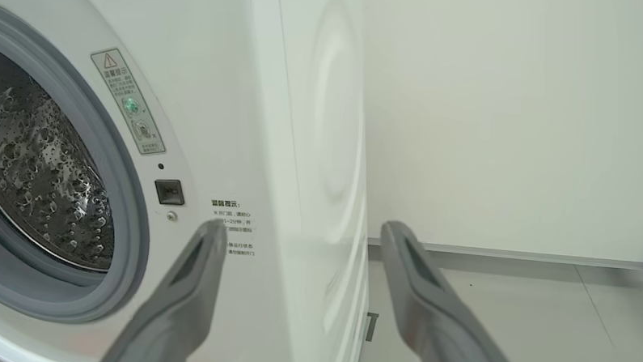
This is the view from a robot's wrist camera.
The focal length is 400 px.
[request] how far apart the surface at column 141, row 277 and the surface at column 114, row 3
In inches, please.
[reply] 9.2 in.
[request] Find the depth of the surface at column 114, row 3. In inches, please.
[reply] 10.0 in.
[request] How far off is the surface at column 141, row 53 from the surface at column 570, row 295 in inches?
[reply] 39.2 in.
